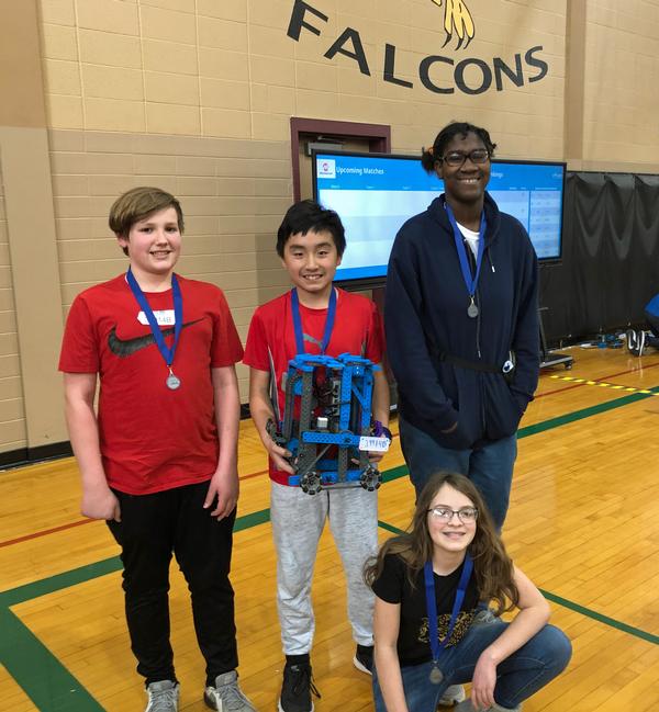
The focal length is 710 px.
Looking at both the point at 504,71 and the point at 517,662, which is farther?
the point at 504,71

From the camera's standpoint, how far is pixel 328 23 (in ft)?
17.5

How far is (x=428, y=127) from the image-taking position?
6.16 meters

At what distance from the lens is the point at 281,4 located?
5.07m

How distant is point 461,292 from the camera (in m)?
1.79

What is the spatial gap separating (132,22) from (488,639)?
13.7 feet

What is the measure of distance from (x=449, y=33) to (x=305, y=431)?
5.47 metres

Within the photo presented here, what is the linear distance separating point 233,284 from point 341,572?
9.15 ft

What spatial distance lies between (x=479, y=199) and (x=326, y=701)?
146 cm

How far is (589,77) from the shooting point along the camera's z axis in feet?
25.0

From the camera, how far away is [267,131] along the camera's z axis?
203 inches

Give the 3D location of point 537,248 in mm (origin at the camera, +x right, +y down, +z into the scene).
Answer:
(1947, -1007, 6672)

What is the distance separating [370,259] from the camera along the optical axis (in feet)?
17.3

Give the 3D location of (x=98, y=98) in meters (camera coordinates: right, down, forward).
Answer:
(-1.41, -1.57, 4.35)

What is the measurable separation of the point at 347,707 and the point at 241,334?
352cm

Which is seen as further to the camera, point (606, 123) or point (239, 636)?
point (606, 123)

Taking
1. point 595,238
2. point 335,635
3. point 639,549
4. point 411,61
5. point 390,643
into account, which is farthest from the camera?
point 595,238

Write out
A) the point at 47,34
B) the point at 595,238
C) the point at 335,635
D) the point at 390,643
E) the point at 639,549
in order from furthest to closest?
the point at 595,238 > the point at 47,34 > the point at 639,549 > the point at 335,635 > the point at 390,643

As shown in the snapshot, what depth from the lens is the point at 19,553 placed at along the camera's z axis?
10.2 ft

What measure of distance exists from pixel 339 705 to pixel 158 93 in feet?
12.7

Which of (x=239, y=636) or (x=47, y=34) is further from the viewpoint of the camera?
(x=47, y=34)

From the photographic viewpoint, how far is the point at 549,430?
471 centimetres

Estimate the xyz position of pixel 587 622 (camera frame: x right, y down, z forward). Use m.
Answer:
(0.87, 0.90, 2.41)
